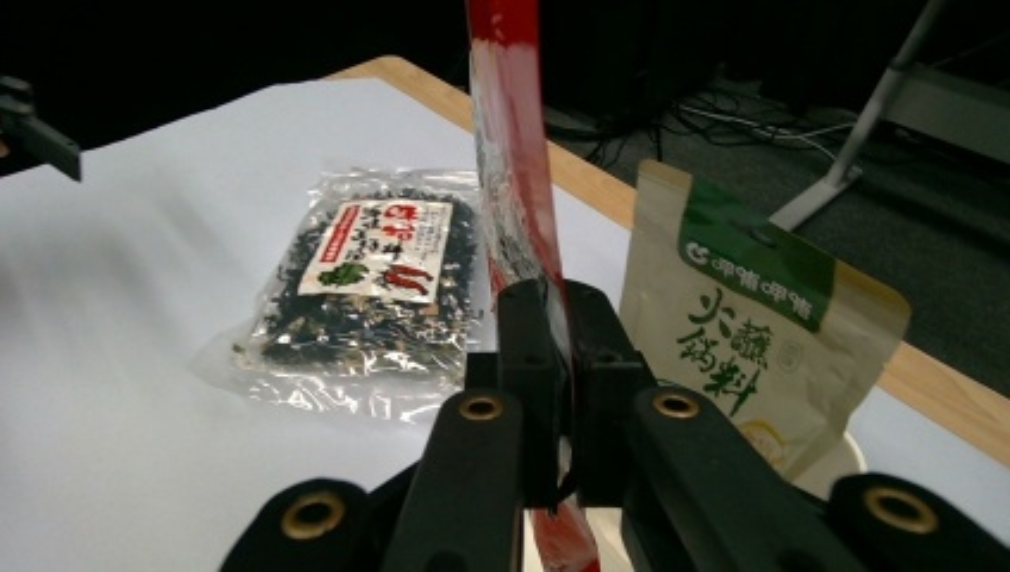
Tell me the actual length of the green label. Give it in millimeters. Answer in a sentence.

It's about 70 mm long.

